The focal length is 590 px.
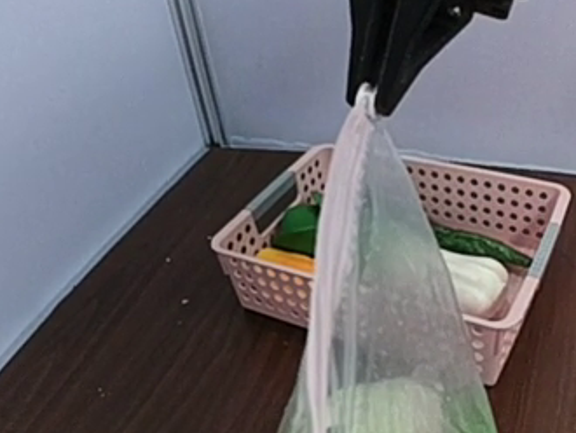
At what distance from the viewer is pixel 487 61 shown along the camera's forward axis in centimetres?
72.5

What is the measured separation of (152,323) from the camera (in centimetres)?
60.3

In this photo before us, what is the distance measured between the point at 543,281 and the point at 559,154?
278 mm

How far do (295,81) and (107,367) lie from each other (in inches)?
19.74

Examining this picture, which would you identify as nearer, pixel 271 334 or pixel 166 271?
pixel 271 334

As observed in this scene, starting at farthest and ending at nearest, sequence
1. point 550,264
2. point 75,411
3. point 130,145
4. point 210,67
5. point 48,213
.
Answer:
point 210,67, point 130,145, point 48,213, point 550,264, point 75,411

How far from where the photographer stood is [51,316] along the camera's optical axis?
2.106 ft

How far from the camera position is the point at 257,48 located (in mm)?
857

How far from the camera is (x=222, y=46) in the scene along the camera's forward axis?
87.9cm

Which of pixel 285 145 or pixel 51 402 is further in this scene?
pixel 285 145

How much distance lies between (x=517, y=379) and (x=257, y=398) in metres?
0.225

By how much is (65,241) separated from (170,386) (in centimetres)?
28.1

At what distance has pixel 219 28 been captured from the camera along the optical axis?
865 mm

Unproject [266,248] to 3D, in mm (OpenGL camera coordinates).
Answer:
(-23, -33, -610)

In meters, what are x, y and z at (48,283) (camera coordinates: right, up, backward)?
(-0.297, -0.080, -0.682)

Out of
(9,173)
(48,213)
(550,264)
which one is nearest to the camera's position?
(550,264)

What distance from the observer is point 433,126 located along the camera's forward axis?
80.9 cm

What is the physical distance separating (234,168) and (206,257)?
0.682 feet

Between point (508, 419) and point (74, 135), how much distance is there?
592mm

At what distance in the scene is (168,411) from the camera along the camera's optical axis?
0.500 meters

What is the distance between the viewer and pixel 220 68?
0.904m

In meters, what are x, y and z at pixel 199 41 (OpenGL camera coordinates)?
(-0.138, 0.273, -0.883)

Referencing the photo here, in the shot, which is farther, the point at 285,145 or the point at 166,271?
the point at 285,145
